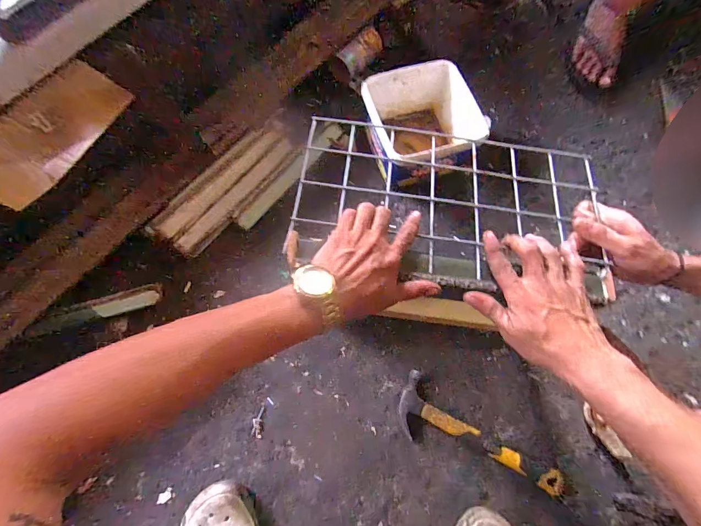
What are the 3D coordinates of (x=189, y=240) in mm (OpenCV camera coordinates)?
(-288, -40, 609)

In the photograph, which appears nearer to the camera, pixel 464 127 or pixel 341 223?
pixel 341 223

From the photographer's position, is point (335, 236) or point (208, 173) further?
point (208, 173)

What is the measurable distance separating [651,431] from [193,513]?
1.801 ft

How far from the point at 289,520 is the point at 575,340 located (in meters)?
0.477

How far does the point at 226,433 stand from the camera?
1.802 ft

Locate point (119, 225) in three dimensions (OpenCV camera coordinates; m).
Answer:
(-0.376, -0.060, 0.555)

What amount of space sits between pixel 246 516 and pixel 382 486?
0.676ft

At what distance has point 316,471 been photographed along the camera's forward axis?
543 millimetres

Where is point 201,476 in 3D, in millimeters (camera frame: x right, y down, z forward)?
(-232, 332, 530)

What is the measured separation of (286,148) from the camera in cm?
66.3

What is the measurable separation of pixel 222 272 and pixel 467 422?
0.498 meters

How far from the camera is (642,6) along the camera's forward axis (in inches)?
25.32

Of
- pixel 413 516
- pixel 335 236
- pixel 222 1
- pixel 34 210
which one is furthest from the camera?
pixel 222 1

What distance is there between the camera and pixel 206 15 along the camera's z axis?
57.7 centimetres

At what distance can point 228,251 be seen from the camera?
2.087ft

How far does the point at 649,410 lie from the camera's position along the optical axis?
29.8cm

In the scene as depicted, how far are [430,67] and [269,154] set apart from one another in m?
0.348

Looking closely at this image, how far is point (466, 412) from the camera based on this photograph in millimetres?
570

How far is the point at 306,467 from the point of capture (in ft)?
1.783

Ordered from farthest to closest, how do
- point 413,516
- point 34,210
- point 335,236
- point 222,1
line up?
1. point 222,1
2. point 413,516
3. point 34,210
4. point 335,236

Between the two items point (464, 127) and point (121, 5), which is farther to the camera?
point (464, 127)

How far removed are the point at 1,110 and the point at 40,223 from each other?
0.149 metres
